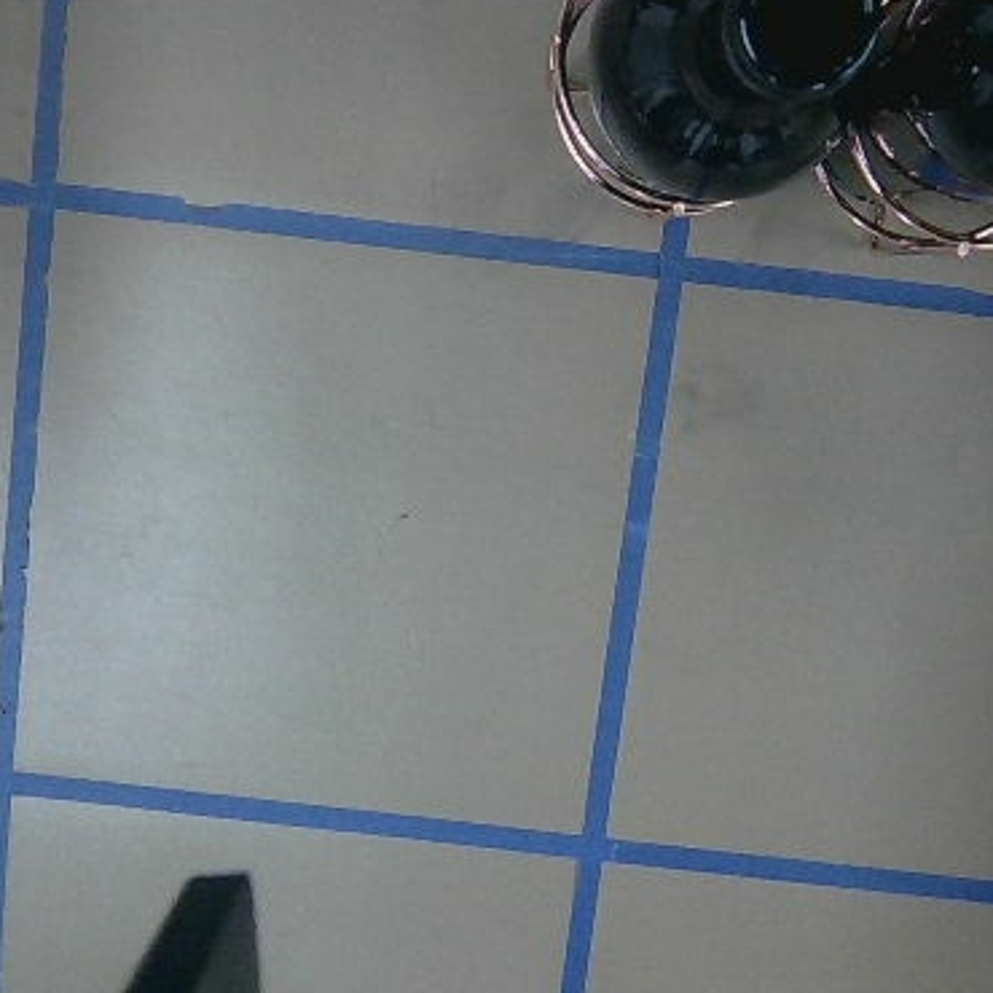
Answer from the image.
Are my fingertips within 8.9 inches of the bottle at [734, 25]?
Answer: Yes
